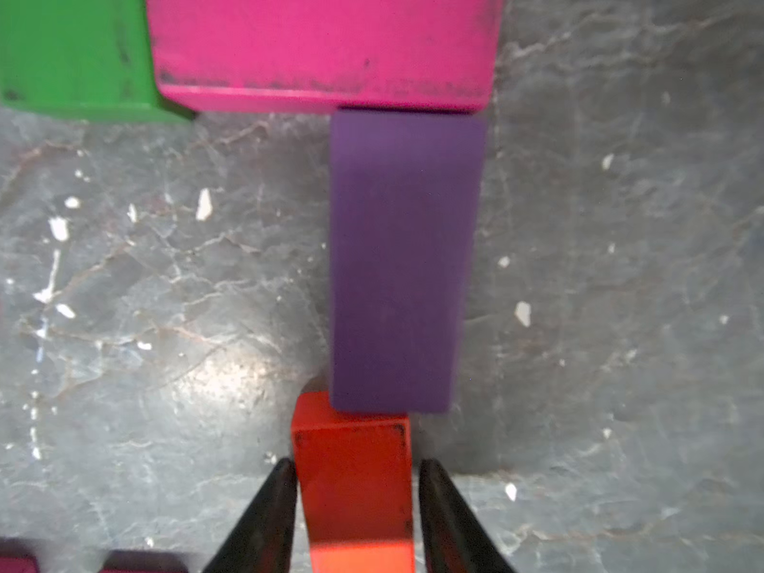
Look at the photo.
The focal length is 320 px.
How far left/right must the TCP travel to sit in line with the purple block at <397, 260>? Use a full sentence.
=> Taken left-right from the claw, the purple block at <397, 260> is located 0.6 centimetres to the right.
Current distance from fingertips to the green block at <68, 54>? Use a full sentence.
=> The green block at <68, 54> is located 11.0 centimetres from the end effector's fingertips.
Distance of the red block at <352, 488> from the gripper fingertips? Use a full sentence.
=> From the end effector fingertips to the red block at <352, 488> it is 1.3 centimetres.
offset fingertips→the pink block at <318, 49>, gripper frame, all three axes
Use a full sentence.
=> Relative to the jaws and in their own frame, the pink block at <318, 49> is 0.8 centimetres to the left, 9.7 centimetres up and 0.4 centimetres forward.
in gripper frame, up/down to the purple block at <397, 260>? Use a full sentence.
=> Measured in the wrist cam image, the purple block at <397, 260>'s vertical distance from the end effector's aim line is 6.3 centimetres up.
